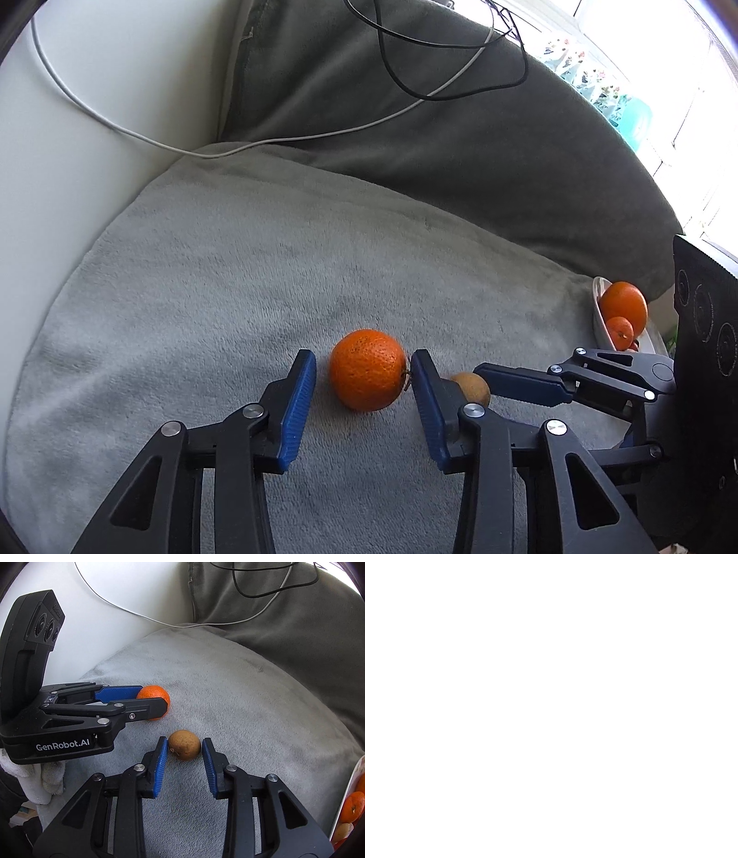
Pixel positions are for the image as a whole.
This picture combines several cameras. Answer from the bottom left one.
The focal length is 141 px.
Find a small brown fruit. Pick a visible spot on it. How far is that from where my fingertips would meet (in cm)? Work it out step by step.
Where the fingertips would meet: pixel (184, 744), depth ≈ 12.9 cm
Small brown fruit: pixel (185, 748), depth ≈ 11.2 cm
Forward = object depth − fingertip depth = 11.2 − 12.9 = -1.7 cm
Right of the fingertips ≈ 0.0 cm
Down from the fingertips ≈ -0.2 cm
Distance = √(forward² + right² + down²) = √((-1.7)² + 0.0² + (-0.2)²) = 1.7 cm
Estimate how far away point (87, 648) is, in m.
0.208
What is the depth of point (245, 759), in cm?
11.5
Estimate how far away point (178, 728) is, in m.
0.142
